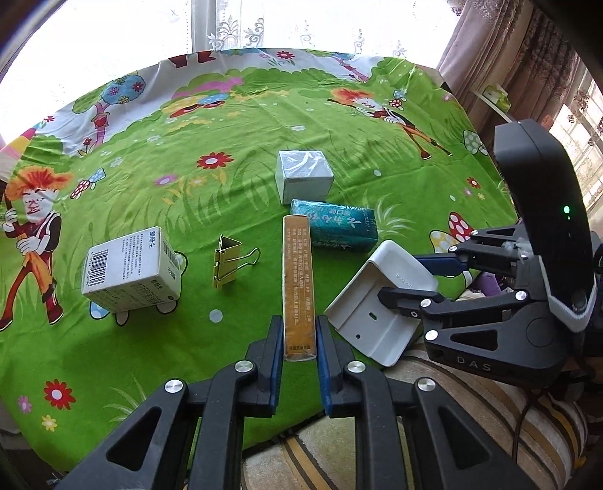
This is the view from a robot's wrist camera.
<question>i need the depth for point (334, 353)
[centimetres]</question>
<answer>8.5 cm</answer>
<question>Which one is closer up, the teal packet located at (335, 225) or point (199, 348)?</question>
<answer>point (199, 348)</answer>
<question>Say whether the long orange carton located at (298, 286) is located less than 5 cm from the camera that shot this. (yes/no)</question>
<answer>no</answer>
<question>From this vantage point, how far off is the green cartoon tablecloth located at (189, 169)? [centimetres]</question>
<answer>22.2 cm</answer>
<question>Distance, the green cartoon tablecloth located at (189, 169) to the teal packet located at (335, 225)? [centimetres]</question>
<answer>17.3 cm</answer>
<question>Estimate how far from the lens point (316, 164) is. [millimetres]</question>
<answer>194 mm</answer>
